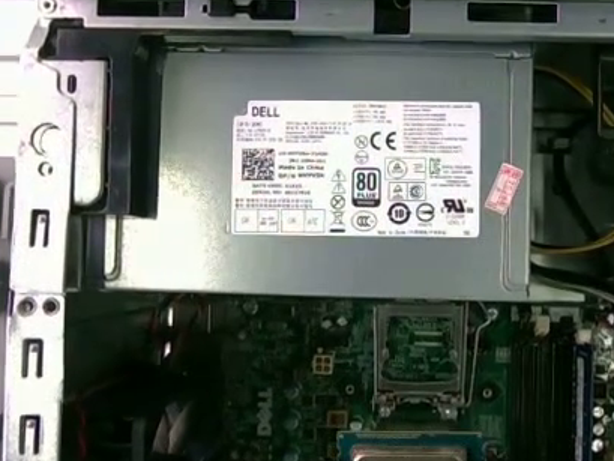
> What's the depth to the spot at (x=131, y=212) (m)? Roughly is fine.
0.19 m
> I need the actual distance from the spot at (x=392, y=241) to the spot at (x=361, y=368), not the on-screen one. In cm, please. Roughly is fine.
16 cm
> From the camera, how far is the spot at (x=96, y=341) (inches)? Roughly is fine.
9 in
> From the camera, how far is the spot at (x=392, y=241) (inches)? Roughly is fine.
7 in
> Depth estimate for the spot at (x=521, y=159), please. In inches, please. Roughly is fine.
7 in
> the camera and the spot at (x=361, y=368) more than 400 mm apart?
No
